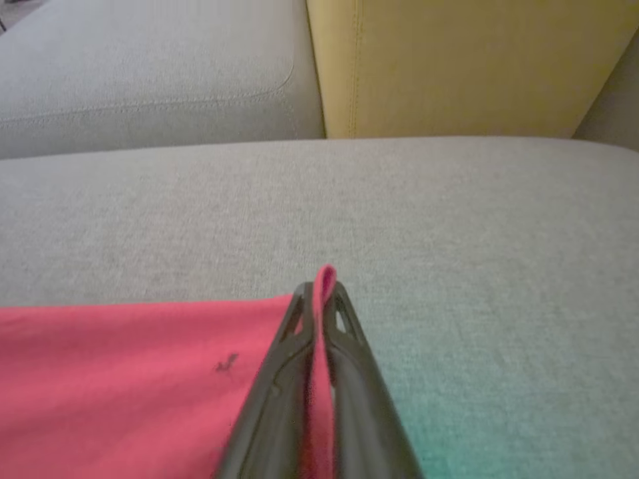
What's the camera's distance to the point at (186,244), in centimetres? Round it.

18 cm

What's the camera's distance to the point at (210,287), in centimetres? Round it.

16 cm

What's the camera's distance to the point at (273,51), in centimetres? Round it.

46 cm

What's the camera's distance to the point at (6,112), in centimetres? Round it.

39 cm

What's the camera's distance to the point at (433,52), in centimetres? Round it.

32 cm

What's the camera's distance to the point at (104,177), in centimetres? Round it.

23 cm

